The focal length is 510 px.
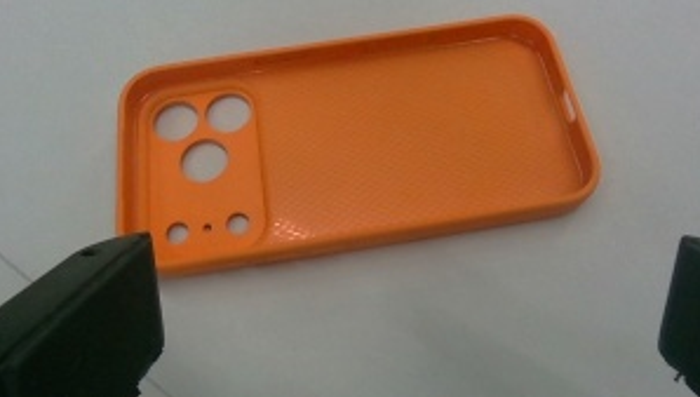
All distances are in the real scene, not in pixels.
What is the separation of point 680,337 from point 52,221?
7.33 inches

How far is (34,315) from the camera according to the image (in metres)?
0.064

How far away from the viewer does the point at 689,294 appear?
83 millimetres

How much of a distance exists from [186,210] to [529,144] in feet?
0.391

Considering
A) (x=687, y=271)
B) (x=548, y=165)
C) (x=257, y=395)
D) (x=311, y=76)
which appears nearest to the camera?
(x=687, y=271)

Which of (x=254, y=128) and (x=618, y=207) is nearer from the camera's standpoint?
(x=618, y=207)

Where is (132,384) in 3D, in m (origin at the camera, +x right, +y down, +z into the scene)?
(-0.035, 0.030, 0.080)

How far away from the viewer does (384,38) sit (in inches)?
7.47

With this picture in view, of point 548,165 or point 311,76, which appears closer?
point 548,165

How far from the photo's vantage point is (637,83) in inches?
7.18

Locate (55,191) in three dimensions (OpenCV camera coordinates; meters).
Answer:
(-0.105, -0.002, 0.183)

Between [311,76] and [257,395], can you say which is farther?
[311,76]

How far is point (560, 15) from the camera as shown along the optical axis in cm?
19.7

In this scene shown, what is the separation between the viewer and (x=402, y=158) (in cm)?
17.7

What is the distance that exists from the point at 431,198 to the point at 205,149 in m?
0.082

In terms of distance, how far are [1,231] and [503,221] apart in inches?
6.75

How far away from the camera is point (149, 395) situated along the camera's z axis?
5.99 inches

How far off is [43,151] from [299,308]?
0.114m

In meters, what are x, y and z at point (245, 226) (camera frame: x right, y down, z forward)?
(-0.035, 0.010, 0.172)

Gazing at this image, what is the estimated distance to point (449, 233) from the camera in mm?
164

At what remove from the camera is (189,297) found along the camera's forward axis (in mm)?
164

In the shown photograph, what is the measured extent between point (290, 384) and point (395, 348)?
3.3 cm

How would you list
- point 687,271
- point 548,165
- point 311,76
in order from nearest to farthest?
point 687,271 → point 548,165 → point 311,76
